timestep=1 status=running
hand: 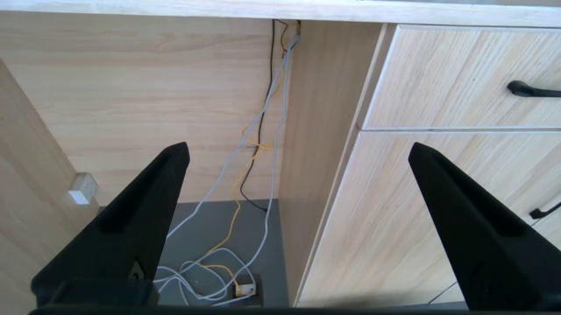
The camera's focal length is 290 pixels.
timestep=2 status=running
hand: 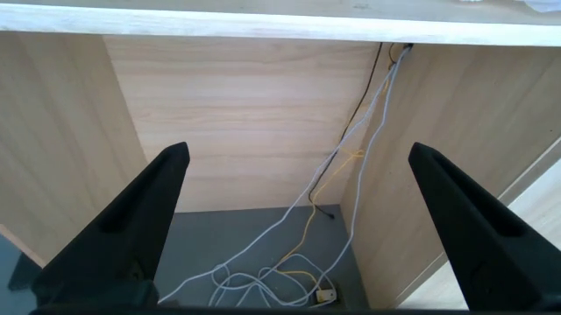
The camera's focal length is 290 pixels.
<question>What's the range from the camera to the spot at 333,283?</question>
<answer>around 40.1 in</answer>
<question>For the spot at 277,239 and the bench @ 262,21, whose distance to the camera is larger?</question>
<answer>the spot at 277,239</answer>
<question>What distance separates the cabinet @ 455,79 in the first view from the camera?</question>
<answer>around 12.5 in</answer>
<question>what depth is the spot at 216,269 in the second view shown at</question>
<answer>around 39.8 in</answer>
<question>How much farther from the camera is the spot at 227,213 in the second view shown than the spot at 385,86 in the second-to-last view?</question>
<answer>32.5 in</answer>
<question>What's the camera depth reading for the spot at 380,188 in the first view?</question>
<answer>around 17.8 in</answer>
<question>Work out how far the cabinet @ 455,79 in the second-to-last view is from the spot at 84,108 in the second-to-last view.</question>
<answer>around 35.5 in</answer>
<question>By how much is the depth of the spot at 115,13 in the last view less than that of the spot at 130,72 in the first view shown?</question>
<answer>21.3 in</answer>
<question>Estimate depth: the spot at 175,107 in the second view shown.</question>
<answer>around 31.2 in</answer>
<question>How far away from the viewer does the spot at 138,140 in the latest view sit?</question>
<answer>around 33.4 in</answer>
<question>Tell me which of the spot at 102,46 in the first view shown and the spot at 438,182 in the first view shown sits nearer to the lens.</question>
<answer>the spot at 438,182 in the first view shown</answer>
